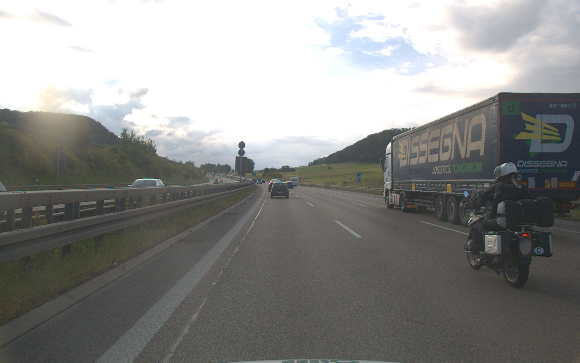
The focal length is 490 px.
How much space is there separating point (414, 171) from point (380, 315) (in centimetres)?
1874

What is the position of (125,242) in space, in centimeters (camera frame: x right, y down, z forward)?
(-324, 117, 936)

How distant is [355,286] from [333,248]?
4.17 meters

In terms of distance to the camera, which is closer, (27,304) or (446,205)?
(27,304)

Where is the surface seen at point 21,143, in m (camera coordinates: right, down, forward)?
(-29.04, -3.50, 51.87)

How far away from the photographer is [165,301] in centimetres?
625

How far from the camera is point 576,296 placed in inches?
262

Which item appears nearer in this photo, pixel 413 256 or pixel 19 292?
pixel 19 292

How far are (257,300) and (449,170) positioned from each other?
14054mm

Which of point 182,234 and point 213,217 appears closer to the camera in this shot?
point 182,234

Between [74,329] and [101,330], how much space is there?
262 millimetres

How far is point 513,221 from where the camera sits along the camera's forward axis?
6.99m

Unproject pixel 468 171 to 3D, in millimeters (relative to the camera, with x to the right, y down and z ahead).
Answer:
(5998, -229, 16787)

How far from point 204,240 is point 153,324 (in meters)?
7.45

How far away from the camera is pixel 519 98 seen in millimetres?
13357

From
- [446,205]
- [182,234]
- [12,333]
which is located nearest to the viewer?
[12,333]

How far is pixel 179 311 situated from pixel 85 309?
1.10 metres

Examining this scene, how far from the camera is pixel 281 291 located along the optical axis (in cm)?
692

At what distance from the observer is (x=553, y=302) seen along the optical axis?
20.9ft

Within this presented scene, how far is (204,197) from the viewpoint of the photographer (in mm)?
19837

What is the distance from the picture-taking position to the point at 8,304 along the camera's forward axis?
509cm

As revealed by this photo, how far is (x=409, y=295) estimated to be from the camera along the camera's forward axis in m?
6.76

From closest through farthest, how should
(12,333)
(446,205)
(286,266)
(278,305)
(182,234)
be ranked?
(12,333) < (278,305) < (286,266) < (182,234) < (446,205)
